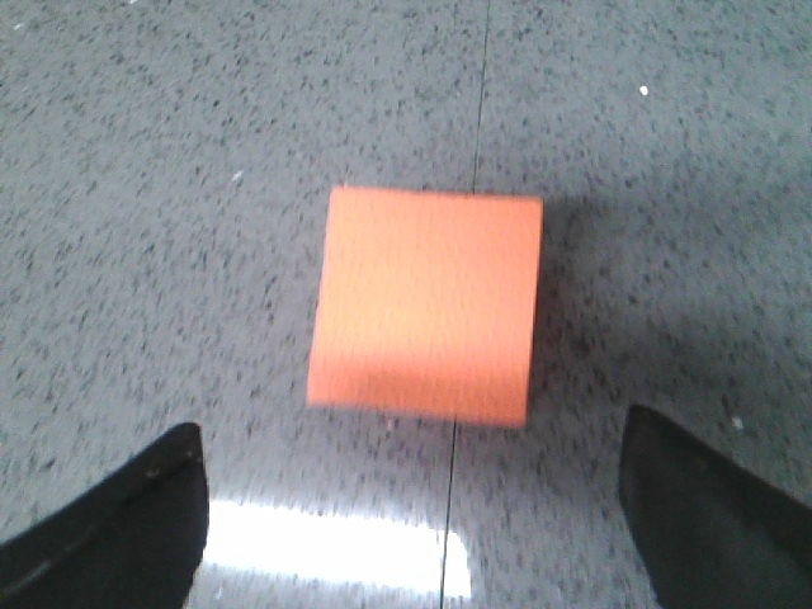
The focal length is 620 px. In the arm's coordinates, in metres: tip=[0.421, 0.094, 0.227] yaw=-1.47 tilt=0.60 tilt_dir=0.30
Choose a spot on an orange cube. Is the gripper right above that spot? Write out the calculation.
Orange cube: at (428, 303)
Going straight down, the gripper lands at: (458, 447)
Error right in the image: about -0.003 m
Error up in the image: about 0.041 m
Image right, in the arm's axes = (cos(yaw), sin(yaw)) = (cos(-1.47), sin(-1.47)) = (0.101, -0.995)
Image up, in the arm's axes = (-sin(yaw), cos(yaw)) = (0.995, 0.101)
Move = error right * image right + error up * image up = -0.003 * (0.101, -0.995) + 0.041 * (0.995, 0.101) = (0.040, 0.007) m
New position = tip + move = (0.421, 0.094) + (0.040, 0.007) = (0.461, 0.101) m
Length of the move = sqrt(0.040^2 + 0.007^2) = 0.041 m
Lined up (within 0.02 m)? 0.041 >= 0.02, so no
